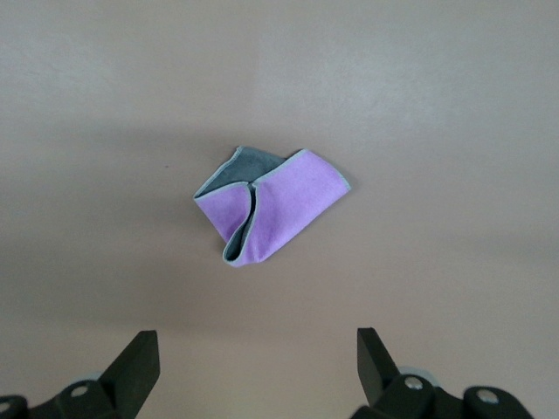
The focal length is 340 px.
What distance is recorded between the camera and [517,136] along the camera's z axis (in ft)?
1.379

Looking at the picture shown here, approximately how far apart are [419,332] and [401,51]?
15.45 inches

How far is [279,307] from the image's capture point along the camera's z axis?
50.6 centimetres

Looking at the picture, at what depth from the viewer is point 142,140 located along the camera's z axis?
44.7 cm

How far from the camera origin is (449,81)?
1.336ft

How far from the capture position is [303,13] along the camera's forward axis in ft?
1.295

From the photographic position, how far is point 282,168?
43.6 centimetres

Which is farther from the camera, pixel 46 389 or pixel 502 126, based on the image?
pixel 46 389

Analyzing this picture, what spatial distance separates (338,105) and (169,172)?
0.239 meters

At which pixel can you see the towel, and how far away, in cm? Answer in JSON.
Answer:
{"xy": [284, 207], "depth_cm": 45.2}

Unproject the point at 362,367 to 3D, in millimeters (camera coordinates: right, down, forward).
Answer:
(34, 66, 142)

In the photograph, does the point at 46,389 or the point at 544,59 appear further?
the point at 46,389

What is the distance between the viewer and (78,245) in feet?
1.621

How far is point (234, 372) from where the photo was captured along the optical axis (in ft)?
1.777

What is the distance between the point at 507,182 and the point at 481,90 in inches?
4.88

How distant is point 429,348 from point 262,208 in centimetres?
33.5

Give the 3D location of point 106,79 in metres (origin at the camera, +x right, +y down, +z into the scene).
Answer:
(-0.224, -0.167, 0.427)

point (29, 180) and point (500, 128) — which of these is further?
point (29, 180)
